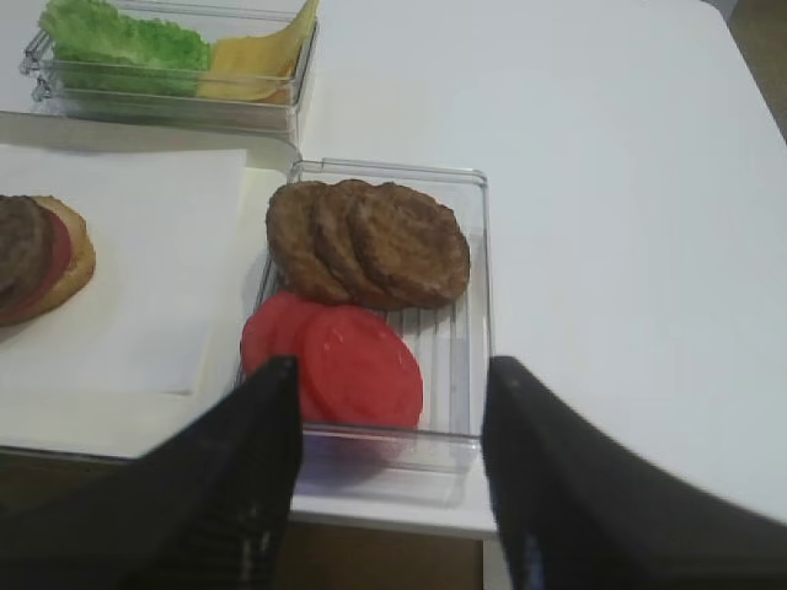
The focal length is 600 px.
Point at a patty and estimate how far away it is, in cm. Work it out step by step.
Pixel: (310, 279)
Endpoints: (292, 184), (315, 300)
Apparent span = sqrt((315 - 292)**2 + (300 - 184)**2) = 118 px
Physical span ~ 7.4 cm
Depth = focal length * physical span / apparent span = 600 * 7.4 / 118 = 37.6 cm
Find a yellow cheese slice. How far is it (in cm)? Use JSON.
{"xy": [250, 70], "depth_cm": 48.1}
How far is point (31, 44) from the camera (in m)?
0.431
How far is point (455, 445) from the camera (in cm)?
29.2
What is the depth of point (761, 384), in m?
0.374
